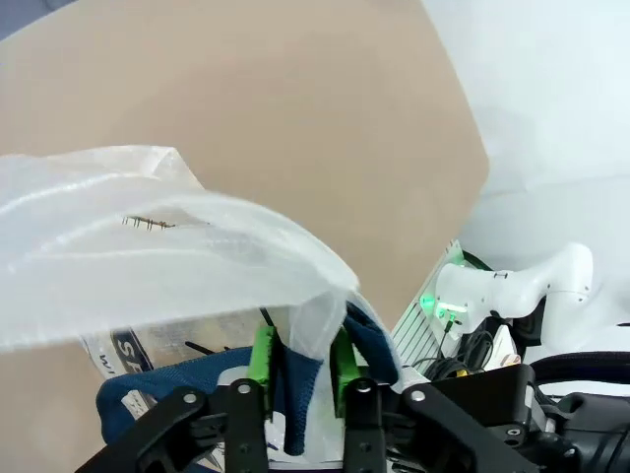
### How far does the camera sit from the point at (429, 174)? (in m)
Looks like 0.610 m.

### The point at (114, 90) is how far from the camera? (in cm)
It's roughly 29.1 cm from the lens.

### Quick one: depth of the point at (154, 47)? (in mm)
Somewhere near 313 mm.

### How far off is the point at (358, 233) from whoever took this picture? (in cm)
Depth: 49.9 cm.

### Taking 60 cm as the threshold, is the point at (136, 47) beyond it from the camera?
no

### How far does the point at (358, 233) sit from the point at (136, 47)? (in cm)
That's roughly 36.9 cm.

